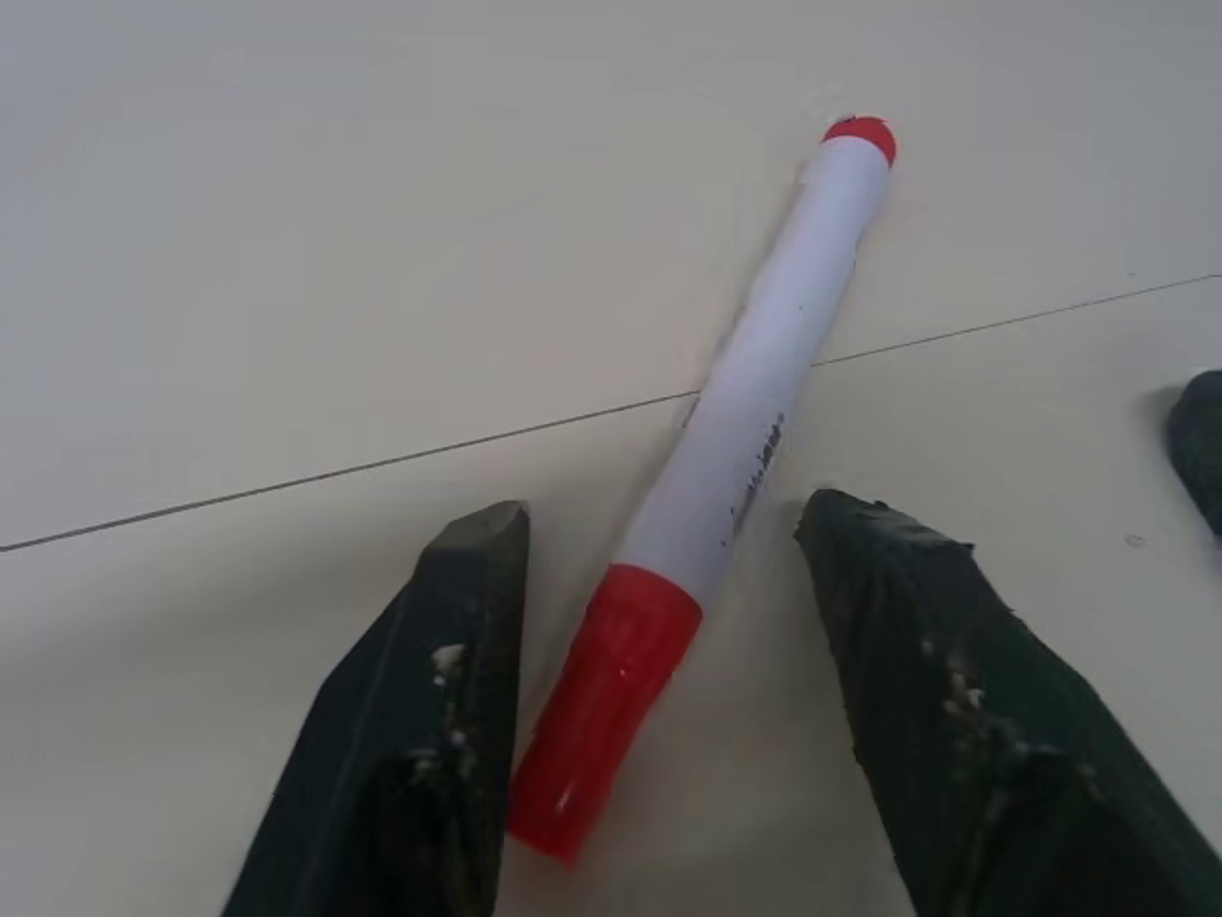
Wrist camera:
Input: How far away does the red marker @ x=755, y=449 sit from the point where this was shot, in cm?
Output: The depth is 10.4 cm.
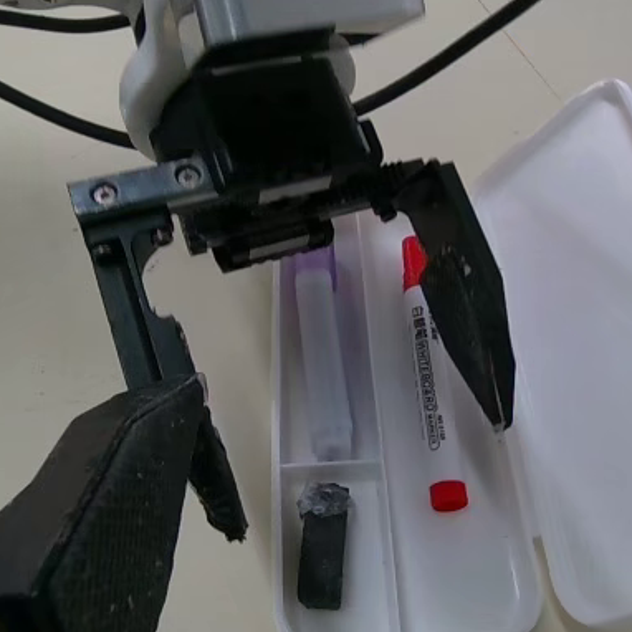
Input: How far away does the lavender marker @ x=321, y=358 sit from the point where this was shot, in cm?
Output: The depth is 25.5 cm.
